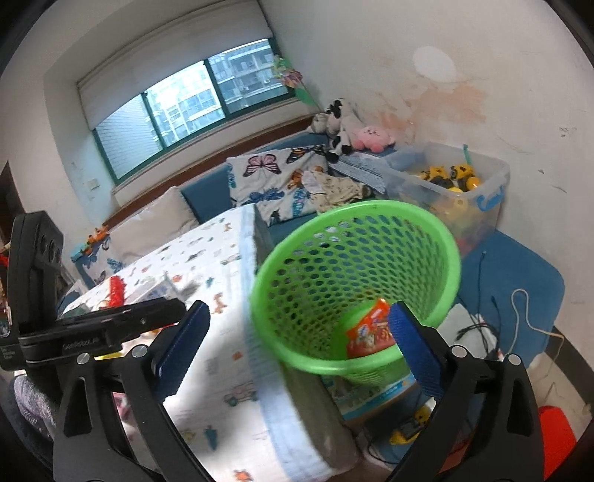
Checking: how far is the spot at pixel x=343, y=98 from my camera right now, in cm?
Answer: 123.4 cm.
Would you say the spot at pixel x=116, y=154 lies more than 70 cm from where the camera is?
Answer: Yes.
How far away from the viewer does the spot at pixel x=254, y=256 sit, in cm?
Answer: 43.0 cm.
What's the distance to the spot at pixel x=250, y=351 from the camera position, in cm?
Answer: 25.2 cm.
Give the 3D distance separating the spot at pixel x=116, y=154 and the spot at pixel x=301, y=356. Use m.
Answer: 2.563 m.
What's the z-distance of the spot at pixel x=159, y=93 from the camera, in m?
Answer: 1.559 m.
